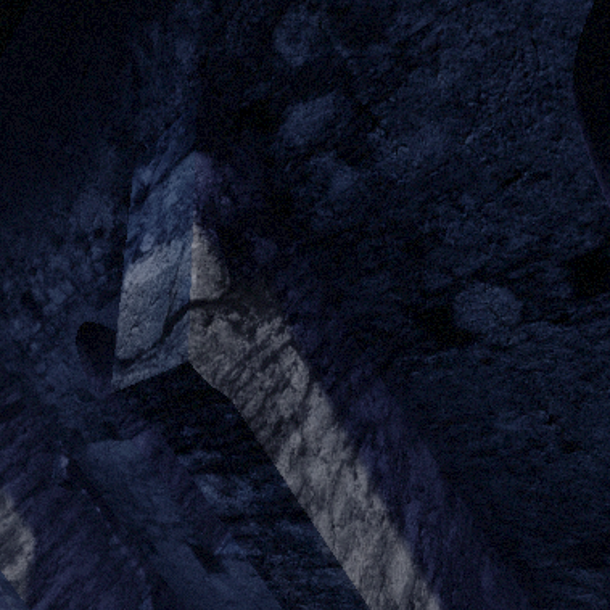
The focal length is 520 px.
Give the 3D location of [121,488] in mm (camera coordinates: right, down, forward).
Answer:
(-2037, 2012, 5535)

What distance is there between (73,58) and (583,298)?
314cm

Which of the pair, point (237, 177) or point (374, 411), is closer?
point (237, 177)

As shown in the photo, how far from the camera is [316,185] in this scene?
2.78 meters

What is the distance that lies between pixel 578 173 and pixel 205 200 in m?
1.66

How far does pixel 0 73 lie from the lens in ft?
10.9

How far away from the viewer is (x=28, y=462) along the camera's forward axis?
5411mm

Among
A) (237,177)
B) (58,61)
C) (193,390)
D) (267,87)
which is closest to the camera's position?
(193,390)

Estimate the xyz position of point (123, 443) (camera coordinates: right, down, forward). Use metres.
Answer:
(-1.85, 1.39, 5.05)

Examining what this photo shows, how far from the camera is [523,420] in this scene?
2.97m

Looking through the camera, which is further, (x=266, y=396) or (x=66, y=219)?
(x=66, y=219)

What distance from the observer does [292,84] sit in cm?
255

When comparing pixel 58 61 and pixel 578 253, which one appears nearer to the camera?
pixel 578 253

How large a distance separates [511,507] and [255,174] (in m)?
2.49

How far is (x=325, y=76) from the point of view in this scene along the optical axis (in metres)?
2.47

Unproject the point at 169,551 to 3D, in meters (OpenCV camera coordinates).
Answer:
(-1.54, 2.74, 5.72)

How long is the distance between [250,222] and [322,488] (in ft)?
4.60

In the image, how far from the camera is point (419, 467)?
3224 mm

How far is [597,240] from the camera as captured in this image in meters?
2.37

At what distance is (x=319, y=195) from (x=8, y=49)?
239cm

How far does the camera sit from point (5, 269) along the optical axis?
4485mm

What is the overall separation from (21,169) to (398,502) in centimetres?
352

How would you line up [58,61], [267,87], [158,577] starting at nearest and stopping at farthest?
[267,87] → [58,61] → [158,577]
